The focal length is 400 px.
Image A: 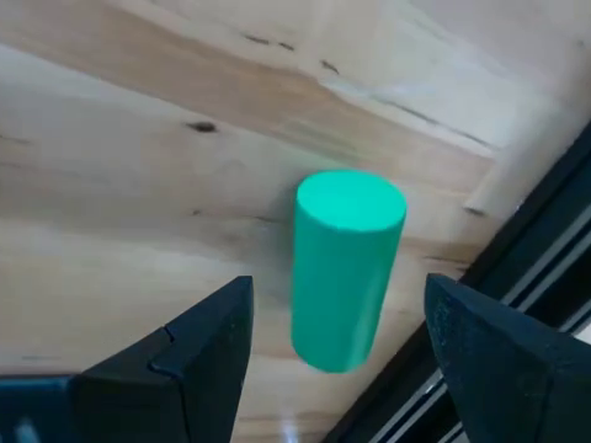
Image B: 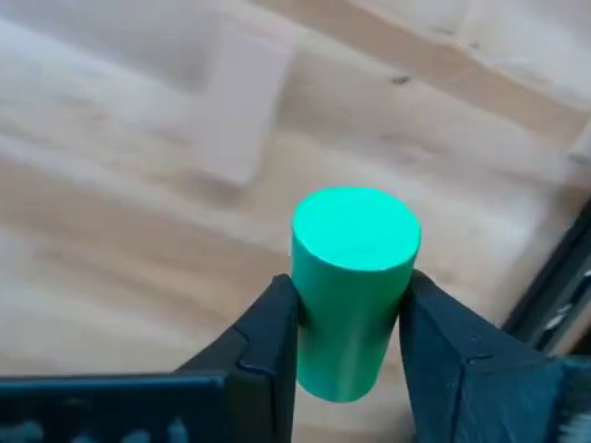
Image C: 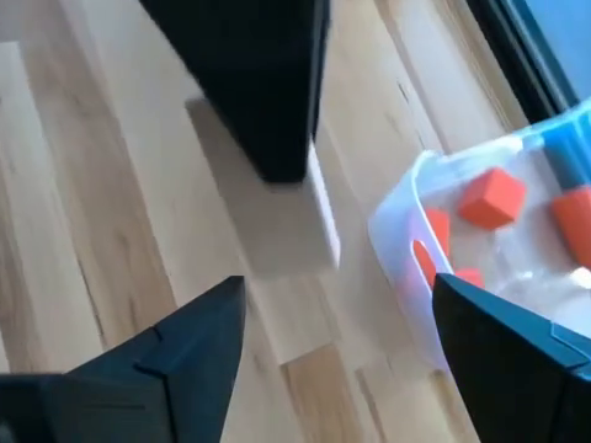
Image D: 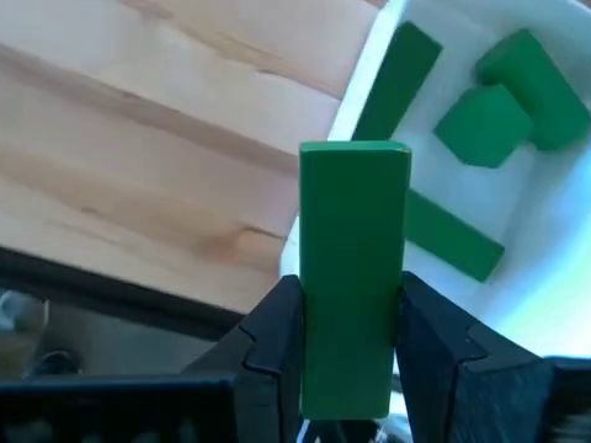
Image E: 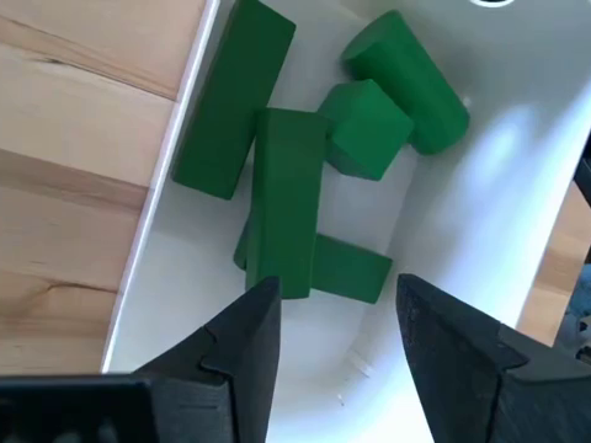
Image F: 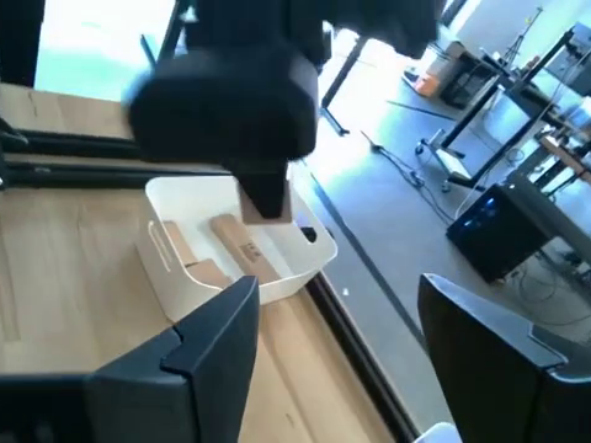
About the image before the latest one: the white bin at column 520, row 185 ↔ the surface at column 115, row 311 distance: 7.0 inches.
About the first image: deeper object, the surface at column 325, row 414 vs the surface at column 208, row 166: The surface at column 325, row 414.
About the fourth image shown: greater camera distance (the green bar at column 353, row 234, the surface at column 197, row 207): The surface at column 197, row 207.
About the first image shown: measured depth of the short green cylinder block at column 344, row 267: 4.3 inches.
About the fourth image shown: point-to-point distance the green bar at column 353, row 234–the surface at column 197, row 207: 5.7 inches.
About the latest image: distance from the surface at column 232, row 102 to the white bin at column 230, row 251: 14.6 inches.
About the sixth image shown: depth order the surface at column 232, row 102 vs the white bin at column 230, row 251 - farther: The white bin at column 230, row 251.
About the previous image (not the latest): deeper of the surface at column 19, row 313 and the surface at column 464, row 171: The surface at column 464, row 171.
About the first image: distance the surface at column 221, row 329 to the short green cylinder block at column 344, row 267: 1.7 inches.
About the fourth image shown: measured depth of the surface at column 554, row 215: 8.5 inches.
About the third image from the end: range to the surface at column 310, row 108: 8.5 inches.
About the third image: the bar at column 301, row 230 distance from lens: 5.4 inches.
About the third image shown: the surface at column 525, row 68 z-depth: 13.8 inches.
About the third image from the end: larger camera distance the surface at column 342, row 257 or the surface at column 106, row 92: The surface at column 106, row 92.
